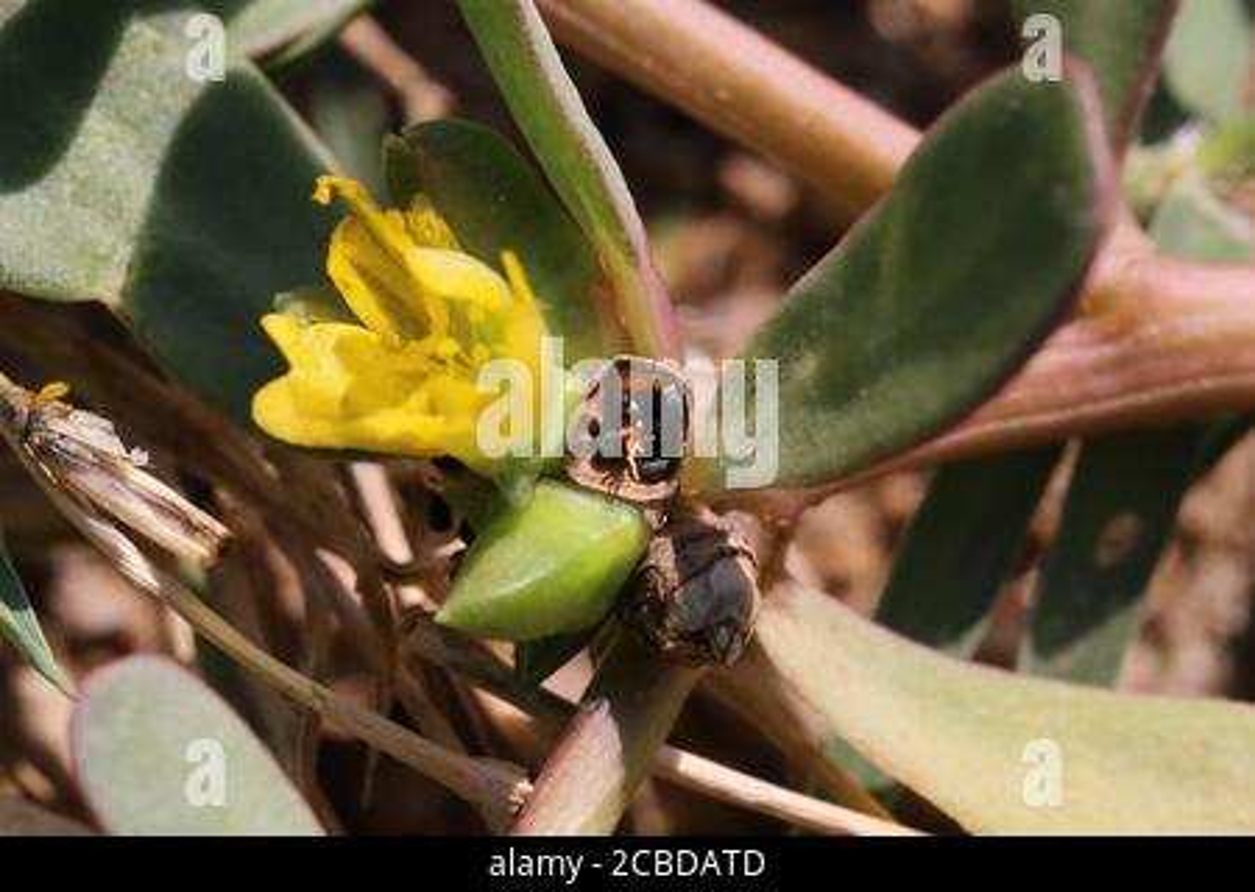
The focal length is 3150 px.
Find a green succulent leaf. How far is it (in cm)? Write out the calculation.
Location: (938, 280)
Opposite edges: (715, 486), (1089, 79)
Size in the image = √((1089 - 715)² + (486 - 79)²) = 553 px
True size ≈ 1.4 cm
Distance from the camera = focal length · true size / size in the image = 3150 · 1.4 / 553 = 8.0 cm
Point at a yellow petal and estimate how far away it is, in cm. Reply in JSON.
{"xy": [366, 394], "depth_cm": 8.3}
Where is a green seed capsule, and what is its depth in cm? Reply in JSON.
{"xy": [548, 564], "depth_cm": 8.3}
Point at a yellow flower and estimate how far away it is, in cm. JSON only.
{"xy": [400, 338], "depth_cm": 8.6}
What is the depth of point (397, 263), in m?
0.09
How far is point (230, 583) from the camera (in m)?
0.10
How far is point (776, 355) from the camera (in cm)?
8.7
